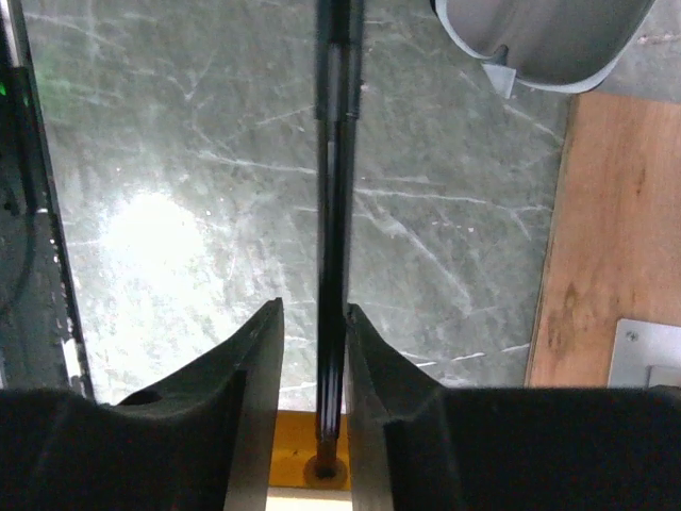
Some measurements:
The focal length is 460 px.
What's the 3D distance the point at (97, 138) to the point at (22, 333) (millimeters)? 167
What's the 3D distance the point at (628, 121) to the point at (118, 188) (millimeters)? 405
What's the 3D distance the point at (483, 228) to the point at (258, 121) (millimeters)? 199
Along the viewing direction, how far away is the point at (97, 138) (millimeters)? 361
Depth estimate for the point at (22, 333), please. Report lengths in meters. 0.362
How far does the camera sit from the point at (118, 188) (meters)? 0.363
